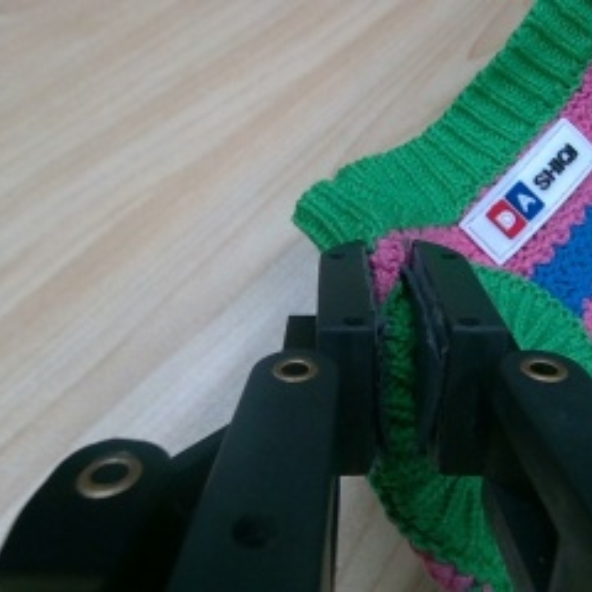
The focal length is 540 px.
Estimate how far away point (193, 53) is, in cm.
20.7
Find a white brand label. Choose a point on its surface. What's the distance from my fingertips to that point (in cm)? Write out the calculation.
Where the fingertips would meet: at (374, 273), depth ≈ 10.8 cm
White brand label: at (521, 201), depth ≈ 12.1 cm
Ahead = object depth - fingertip depth = 12.1 - 10.8 = 1.3 cm
Right of the fingertips ≈ 3.4 cm
Down from the fingertips ≈ -1.7 cm
Straight-line distance = √(ahead² + right² + down²) = √(1.3² + 3.4² + (-1.7)²) = 4.0 cm
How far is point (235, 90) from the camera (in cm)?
19.6
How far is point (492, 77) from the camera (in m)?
0.12
